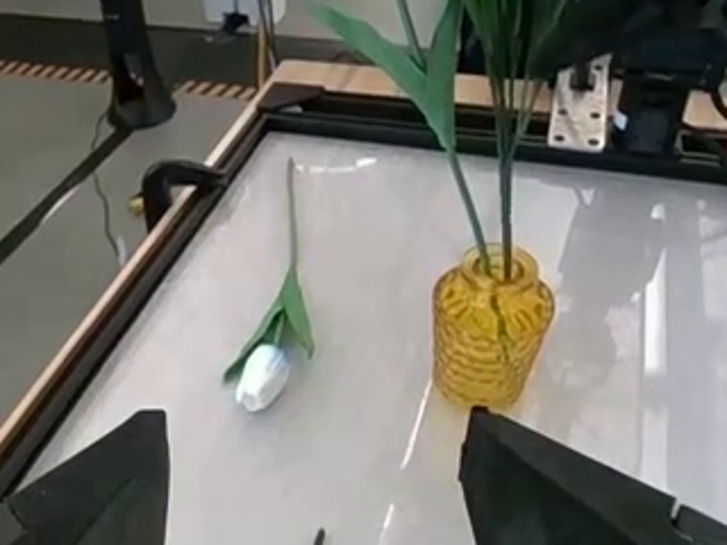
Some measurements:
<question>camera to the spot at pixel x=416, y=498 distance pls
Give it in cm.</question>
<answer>44.5 cm, roughly.</answer>
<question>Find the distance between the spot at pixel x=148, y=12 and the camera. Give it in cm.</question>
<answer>Approximately 344.0 cm.</answer>
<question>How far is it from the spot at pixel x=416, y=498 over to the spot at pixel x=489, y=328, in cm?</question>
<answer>About 11.2 cm apart.</answer>
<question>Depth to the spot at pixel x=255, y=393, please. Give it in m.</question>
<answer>That's 0.477 m.</answer>
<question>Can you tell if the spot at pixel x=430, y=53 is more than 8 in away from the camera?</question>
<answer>yes</answer>
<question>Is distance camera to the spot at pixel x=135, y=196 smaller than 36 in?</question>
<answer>no</answer>
